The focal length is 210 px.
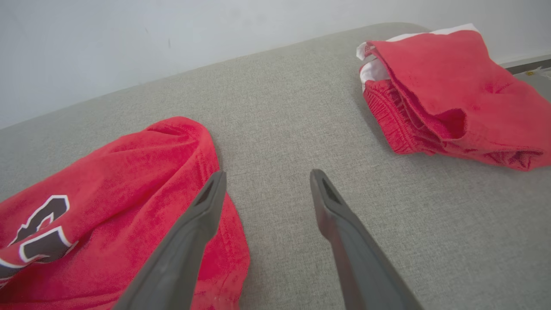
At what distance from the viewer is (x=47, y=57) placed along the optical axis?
1.463 ft

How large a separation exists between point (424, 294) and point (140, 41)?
635mm

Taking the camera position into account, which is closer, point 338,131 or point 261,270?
point 261,270

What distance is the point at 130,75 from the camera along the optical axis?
1.673ft

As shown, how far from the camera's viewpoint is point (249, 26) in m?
0.47

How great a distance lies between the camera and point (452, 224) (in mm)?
156

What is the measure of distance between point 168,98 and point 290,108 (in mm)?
185

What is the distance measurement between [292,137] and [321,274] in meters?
0.13

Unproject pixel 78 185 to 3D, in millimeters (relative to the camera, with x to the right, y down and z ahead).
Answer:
(-176, 12, 181)

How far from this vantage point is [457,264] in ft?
0.47

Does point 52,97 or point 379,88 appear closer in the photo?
point 379,88

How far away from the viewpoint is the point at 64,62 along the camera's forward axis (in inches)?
18.14

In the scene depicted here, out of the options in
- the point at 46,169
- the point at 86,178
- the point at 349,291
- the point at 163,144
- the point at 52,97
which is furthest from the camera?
the point at 52,97

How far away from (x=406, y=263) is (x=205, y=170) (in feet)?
0.60

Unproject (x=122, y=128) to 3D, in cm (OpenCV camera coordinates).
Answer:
(-20.7, -5.7, 27.7)

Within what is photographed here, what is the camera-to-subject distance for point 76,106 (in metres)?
0.35

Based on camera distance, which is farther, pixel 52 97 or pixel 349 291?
pixel 52 97

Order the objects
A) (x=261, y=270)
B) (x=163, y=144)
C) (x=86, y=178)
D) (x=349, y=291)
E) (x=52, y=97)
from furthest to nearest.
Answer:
(x=52, y=97) > (x=163, y=144) > (x=86, y=178) > (x=261, y=270) > (x=349, y=291)

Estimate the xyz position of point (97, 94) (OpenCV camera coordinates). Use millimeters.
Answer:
(-468, -200, 530)

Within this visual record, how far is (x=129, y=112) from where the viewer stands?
0.985 feet

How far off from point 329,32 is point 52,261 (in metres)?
0.61

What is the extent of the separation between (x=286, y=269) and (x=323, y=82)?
0.22 m

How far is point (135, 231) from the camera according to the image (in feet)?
0.56
